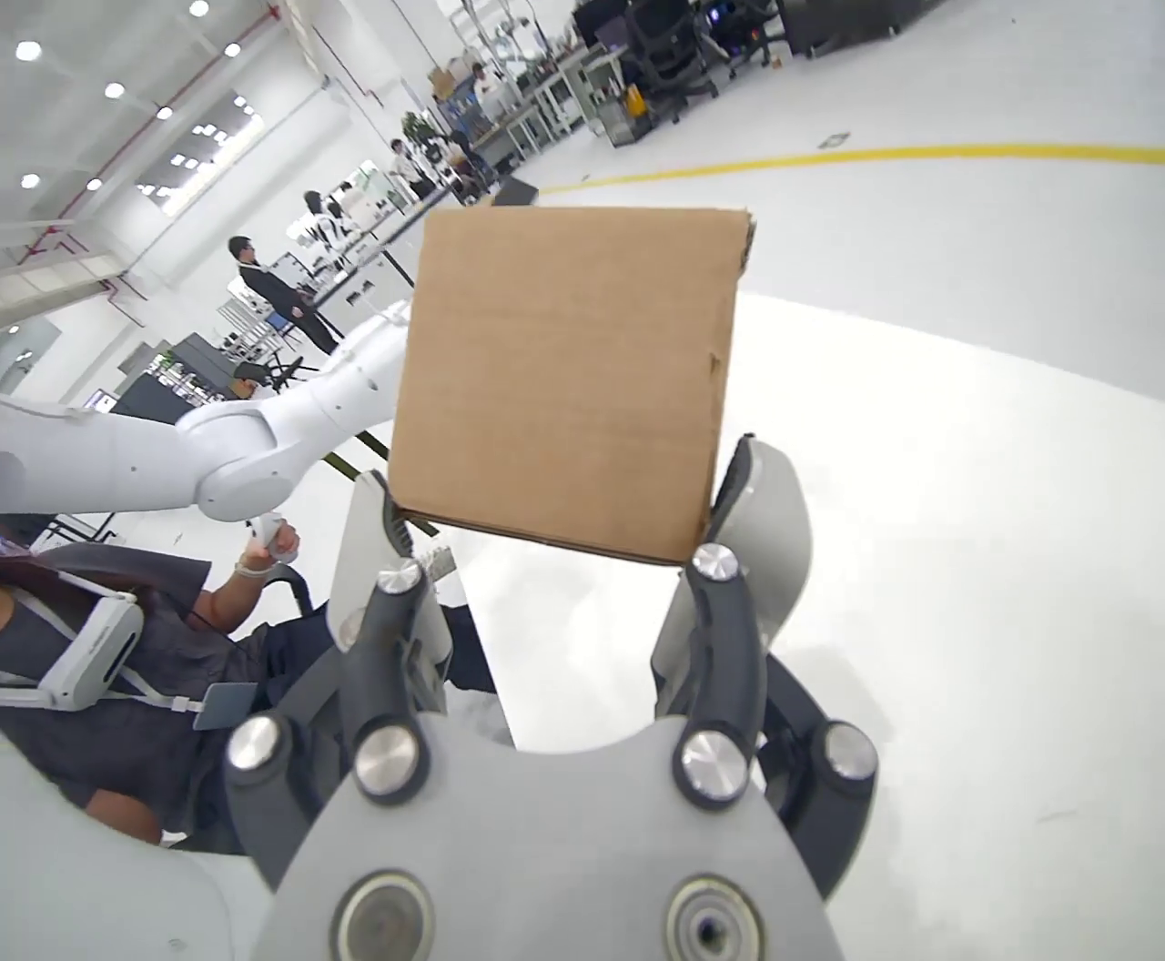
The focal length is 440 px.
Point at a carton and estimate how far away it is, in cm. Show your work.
Position in the image: (562, 371)
Opposite edges: (539, 541), (592, 208)
Size in the image = sqrt((592 - 539)^2 + (541 - 208)^2) = 337 px
Actual size ≈ 7.8 cm
Distance = focal length * actual size / size in the image = 440 * 7.8 / 337 = 10.2 cm
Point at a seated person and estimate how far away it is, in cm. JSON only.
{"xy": [195, 655], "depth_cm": 67.1}
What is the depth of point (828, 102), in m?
2.095
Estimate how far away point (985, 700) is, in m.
0.256
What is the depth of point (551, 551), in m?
0.559
